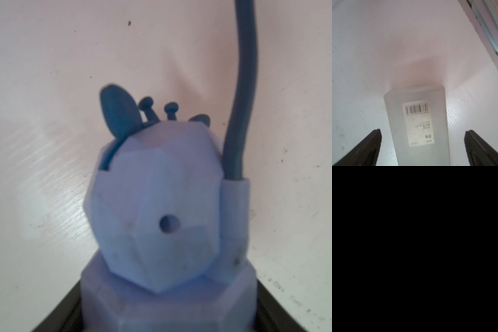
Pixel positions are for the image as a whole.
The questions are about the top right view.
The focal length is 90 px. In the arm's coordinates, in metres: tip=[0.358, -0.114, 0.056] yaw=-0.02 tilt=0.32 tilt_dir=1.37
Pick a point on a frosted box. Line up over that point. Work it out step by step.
Frosted box: pixel (415, 99)
Spot straight below the gripper: (424, 124)
Offset right in the image ≈ -0.012 m
Offset up in the image ≈ 0.030 m
Image right, in the arm's axes = (cos(yaw), sin(yaw)) = (cos(-0.02), sin(-0.02)) = (1.000, -0.020)
Image up, in the arm's axes = (-sin(yaw), cos(yaw)) = (0.020, 1.000)
Move = offset right · image right + offset up · image up = -0.012 · (1.000, -0.020) + 0.030 · (0.020, 1.000) = (-0.011, 0.030) m
Goal = tip + move = (0.358, -0.114) + (-0.011, 0.030) = (0.347, -0.084) m
Distance to move = √((-0.011)² + 0.030²) = 0.032 m
Lined up before the move (within 0.02 m)? 0.032 ≥ 0.02, so no
